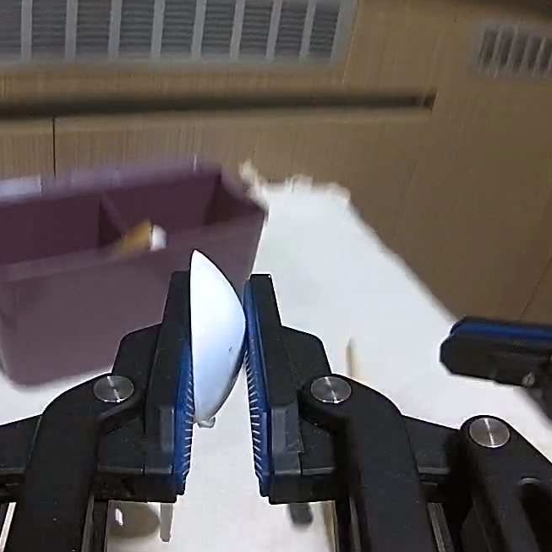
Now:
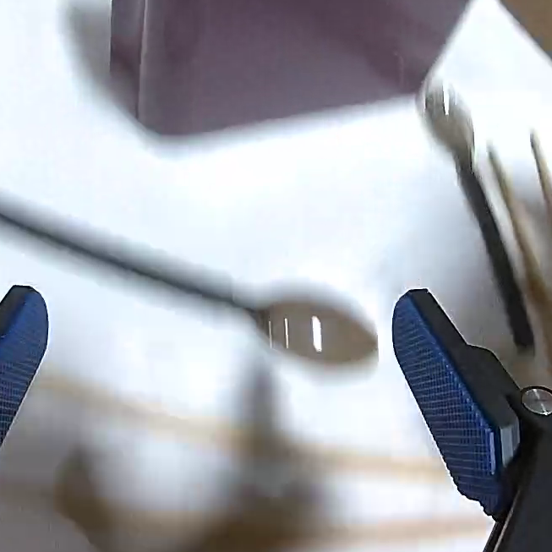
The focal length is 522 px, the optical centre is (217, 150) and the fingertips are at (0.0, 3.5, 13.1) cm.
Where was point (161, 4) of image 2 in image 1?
out of view
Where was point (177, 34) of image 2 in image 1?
[5, 311]
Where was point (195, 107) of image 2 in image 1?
[34, 361]
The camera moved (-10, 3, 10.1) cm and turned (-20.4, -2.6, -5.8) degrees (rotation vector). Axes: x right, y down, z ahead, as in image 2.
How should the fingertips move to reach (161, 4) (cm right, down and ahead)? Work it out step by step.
Same point in image 1: out of view, so can't triangulate
Estimated depth: about 18.7 cm
Right of the camera: about -2.1 cm
Down from the camera: about -5.4 cm
Offset = (right, down, depth) - fingertips = (-2.1, -5.4, 18.7) - (0.0, 3.5, 13.1) = (-2.1, -8.9, 5.6) cm
If I closed now, would that point be between the fingertips? no
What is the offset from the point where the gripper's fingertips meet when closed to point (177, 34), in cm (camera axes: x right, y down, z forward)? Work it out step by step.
Same point in image 1: (5, 311)
Lens distortion: too large to triangulate
Estimated depth: about 19.4 cm
Right of the camera = (x - centre x) * depth / focal length = (177 - 217) * 19.4 / 522 = -1.5 cm
Down from the camera = (y - centre y) * depth / focal length = (34 - 150) * 19.4 / 522 = -4.3 cm
Offset = (right, down, depth) - fingertips = (-1.5, -4.3, 19.4) - (0.0, 3.5, 13.1) = (-1.5, -7.8, 6.3) cm
If I closed now, would that point be between the fingertips? no
